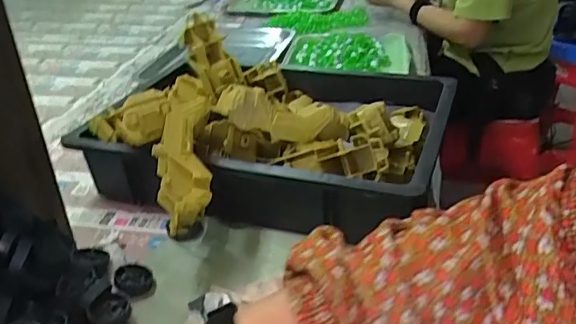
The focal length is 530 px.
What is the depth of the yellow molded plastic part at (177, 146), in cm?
54.7
